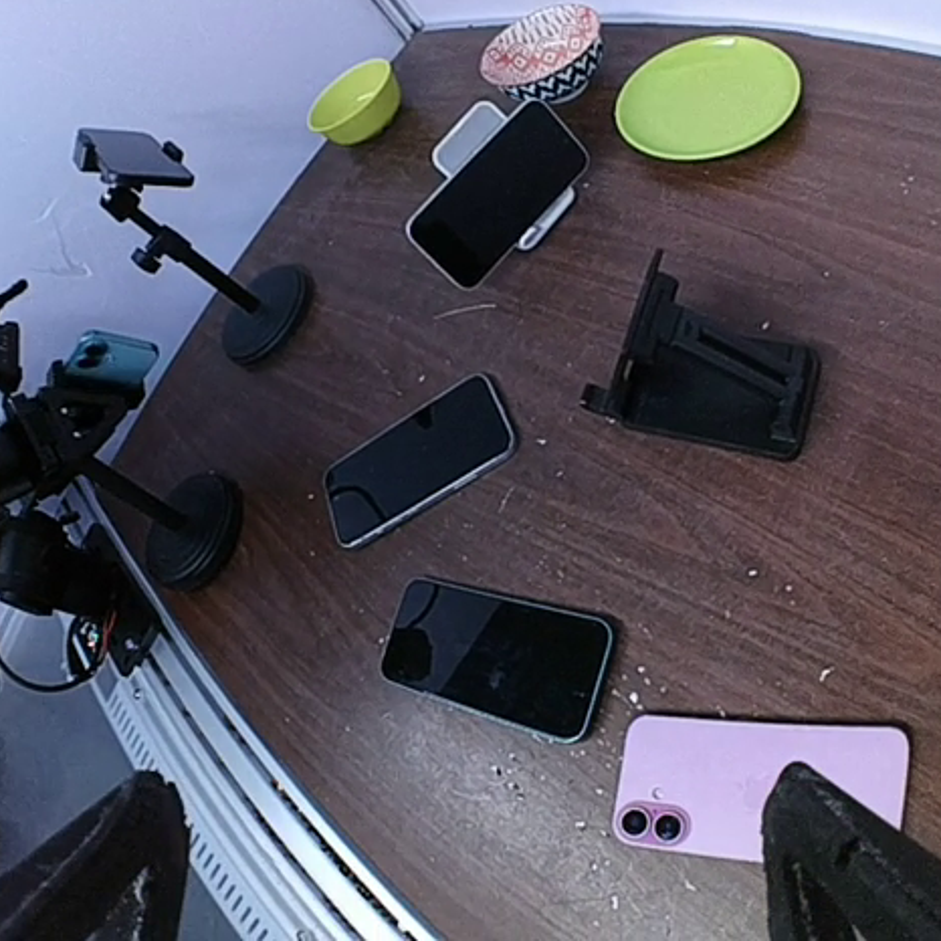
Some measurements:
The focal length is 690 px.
> If I add a logo on one half, which half keeps it off the black phone stand at pixel (685, 400), left or right?
left
> Sliding the pink phone at pixel (699, 778) straight sideways in the image until it meets the dark phone at pixel (483, 208), which direction would it travel: right or left?
left
> Treating the picture as a map oriented with south at the top, which is further south: the dark phone at pixel (483, 208) or the pink phone at pixel (699, 778)?
the dark phone
> If you widened the canvas to add room next to the pink phone at pixel (699, 778) on the side away from the dark phone at pixel (483, 208), which edge would you extend, left or right?
right
> If pixel size alone were used to judge real size, would that method overestimate or underestimate the dark phone at pixel (483, 208) relative to the pink phone at pixel (699, 778)?
underestimate
